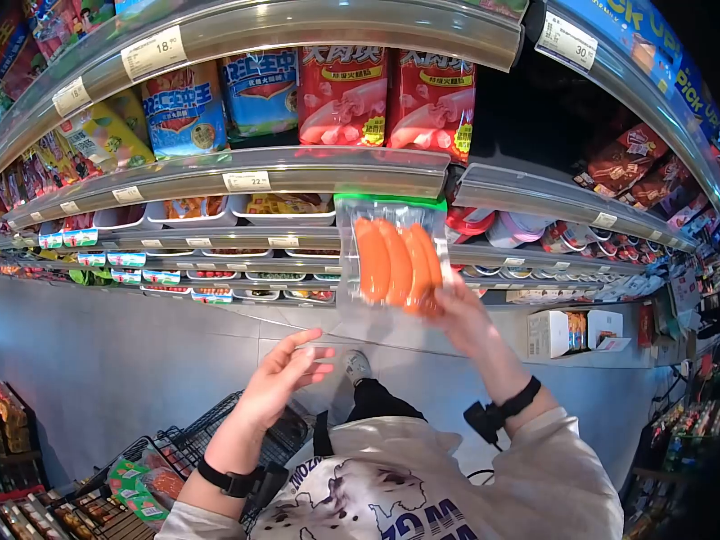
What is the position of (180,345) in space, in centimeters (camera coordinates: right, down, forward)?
(-111.3, 47.3, 141.6)

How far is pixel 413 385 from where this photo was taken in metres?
1.151

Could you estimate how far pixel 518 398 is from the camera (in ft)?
0.999

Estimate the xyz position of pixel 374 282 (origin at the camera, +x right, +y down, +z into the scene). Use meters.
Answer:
(0.018, 0.015, 0.344)

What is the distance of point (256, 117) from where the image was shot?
30.7 centimetres

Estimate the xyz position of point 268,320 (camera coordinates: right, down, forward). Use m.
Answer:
(-0.474, 0.265, 1.376)

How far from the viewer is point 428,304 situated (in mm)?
358

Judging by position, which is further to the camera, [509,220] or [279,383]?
[509,220]

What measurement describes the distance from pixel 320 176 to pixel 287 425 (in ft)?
4.163

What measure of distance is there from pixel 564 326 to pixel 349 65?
169.1 centimetres

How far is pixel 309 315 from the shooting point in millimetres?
1353

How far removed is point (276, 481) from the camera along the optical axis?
265mm

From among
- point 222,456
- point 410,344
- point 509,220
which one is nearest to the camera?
point 222,456

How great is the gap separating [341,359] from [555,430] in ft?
3.872

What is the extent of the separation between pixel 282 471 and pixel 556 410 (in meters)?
0.373

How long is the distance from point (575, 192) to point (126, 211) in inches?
38.58

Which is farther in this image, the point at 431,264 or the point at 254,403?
the point at 431,264

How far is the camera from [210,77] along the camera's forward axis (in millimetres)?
243

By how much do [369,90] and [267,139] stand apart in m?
0.165

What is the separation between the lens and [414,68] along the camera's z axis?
0.241m

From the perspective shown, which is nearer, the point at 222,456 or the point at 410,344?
the point at 222,456

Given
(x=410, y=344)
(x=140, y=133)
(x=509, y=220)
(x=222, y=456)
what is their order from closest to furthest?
(x=222, y=456) < (x=140, y=133) < (x=509, y=220) < (x=410, y=344)

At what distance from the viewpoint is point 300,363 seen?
29.4 centimetres
